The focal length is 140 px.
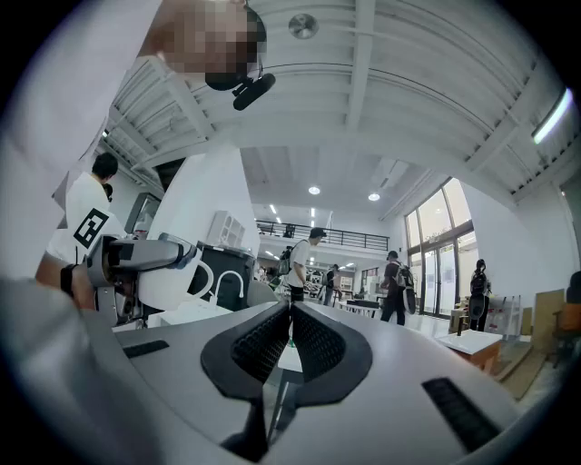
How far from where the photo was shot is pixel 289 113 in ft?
4.297

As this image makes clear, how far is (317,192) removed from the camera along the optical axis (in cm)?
635.4

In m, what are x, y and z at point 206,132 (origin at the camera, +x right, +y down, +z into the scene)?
(-1.165, -1.394, 1.430)

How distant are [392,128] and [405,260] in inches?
230.17

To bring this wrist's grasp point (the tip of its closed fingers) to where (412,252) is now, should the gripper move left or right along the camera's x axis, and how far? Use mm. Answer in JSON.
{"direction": "right", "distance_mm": 5040}

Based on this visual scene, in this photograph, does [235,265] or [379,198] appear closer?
[235,265]

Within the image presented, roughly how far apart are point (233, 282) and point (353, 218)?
717.8 cm

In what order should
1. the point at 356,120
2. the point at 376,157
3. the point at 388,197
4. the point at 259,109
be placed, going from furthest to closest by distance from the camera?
the point at 388,197 > the point at 376,157 > the point at 259,109 > the point at 356,120

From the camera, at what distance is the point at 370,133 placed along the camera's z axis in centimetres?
114.2

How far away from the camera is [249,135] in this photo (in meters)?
1.416

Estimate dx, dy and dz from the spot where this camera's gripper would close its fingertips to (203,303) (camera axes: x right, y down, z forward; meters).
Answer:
(-0.704, 0.511, 0.816)

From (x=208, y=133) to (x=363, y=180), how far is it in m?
5.738

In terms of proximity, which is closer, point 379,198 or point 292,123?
point 292,123

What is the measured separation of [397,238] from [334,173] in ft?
14.076

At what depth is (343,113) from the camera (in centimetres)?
114.0

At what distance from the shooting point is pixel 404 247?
16.635ft

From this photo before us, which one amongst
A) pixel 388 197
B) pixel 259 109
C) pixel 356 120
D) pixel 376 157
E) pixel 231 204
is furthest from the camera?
pixel 388 197

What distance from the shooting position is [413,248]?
4528 mm

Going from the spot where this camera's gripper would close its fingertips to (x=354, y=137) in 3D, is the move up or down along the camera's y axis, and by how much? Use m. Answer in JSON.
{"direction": "up", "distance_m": 1.065}

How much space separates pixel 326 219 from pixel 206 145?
662.2 centimetres

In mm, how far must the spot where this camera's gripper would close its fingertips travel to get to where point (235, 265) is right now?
1379

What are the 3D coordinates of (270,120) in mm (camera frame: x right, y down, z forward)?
(-263, -1375, 1360)

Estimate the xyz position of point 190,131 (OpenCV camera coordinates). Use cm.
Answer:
(-154.7, -156.8, 149.7)

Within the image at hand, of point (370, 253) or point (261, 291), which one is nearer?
point (261, 291)

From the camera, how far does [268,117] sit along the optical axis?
1.360 meters

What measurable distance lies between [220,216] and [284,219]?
16.584ft

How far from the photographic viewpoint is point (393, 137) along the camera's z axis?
3.623 ft
